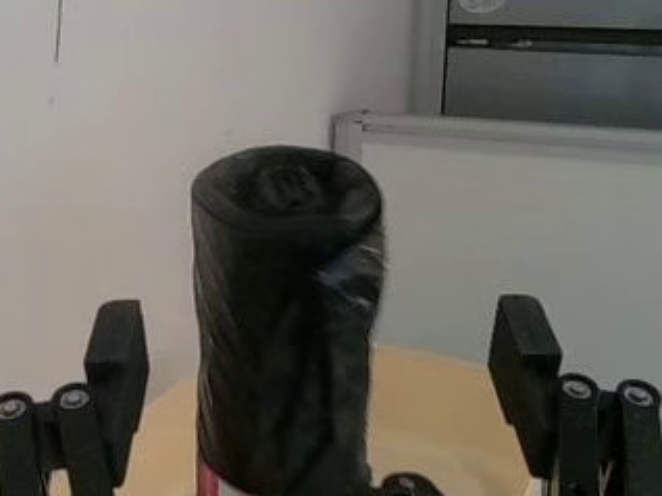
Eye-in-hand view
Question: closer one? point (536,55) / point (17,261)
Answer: Point (17,261) sits closer.

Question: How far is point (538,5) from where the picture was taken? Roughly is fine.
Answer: It's 1.10 meters away.

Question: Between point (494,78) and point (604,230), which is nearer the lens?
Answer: It's point (604,230).

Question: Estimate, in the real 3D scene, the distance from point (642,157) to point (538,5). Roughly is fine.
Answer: Close to 0.38 meters.

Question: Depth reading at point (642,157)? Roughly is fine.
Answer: Approximately 0.81 meters.

